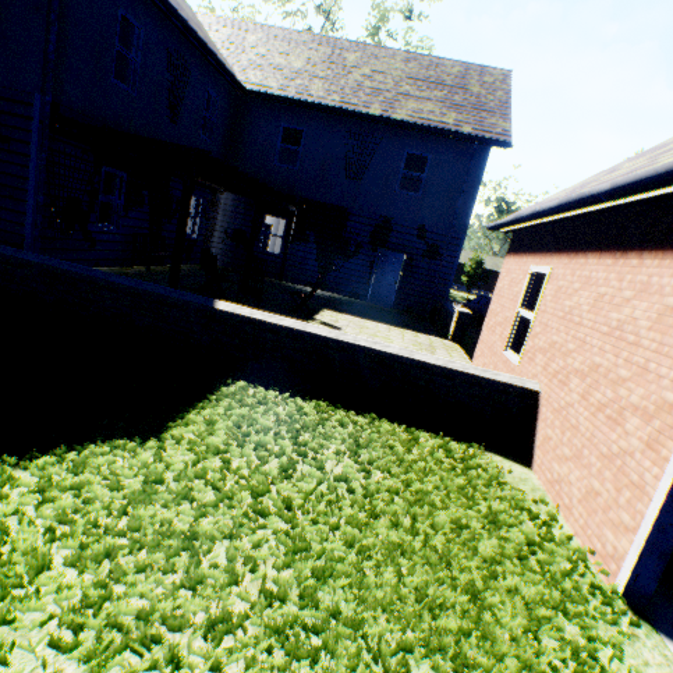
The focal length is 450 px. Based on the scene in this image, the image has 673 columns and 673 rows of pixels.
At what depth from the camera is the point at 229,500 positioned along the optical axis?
3.34m

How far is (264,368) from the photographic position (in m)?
6.45

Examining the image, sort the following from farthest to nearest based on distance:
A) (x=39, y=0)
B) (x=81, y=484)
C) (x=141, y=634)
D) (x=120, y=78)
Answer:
(x=120, y=78) → (x=39, y=0) → (x=81, y=484) → (x=141, y=634)

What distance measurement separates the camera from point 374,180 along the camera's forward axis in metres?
17.8

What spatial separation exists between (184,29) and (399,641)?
15.2 meters

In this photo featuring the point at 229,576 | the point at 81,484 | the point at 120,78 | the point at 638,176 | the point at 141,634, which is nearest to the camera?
the point at 141,634

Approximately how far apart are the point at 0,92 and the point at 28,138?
1.00 m

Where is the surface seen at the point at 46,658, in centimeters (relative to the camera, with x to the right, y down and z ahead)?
(-129, 143, 191)

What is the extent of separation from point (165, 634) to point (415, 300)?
1698 cm

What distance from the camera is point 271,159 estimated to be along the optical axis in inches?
715

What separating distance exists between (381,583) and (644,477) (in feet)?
7.51

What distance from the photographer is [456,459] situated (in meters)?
5.10

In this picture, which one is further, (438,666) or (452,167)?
(452,167)

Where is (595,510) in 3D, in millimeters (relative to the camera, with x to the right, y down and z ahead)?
(2336, 1579, 4057)

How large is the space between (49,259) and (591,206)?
7.42 meters

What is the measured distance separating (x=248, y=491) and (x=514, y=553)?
216 cm

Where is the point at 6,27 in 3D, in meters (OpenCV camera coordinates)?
(-6.38, -5.96, 8.59)

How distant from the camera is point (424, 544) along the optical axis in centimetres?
344

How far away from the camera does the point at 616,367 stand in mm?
4364

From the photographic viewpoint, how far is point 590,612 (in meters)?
3.10

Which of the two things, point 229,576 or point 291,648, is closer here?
point 291,648

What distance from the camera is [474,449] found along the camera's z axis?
559cm
